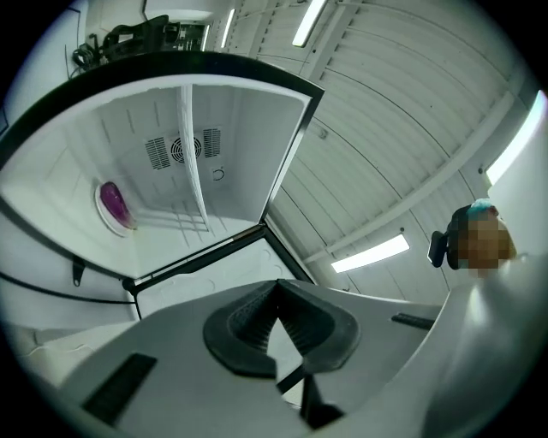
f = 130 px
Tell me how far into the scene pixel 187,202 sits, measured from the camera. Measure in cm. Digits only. 40.6
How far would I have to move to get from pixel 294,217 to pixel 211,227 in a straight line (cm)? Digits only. 257.8
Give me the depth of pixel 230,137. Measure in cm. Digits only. 33.8
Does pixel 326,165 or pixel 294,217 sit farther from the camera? pixel 294,217
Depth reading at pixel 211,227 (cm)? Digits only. 38.7
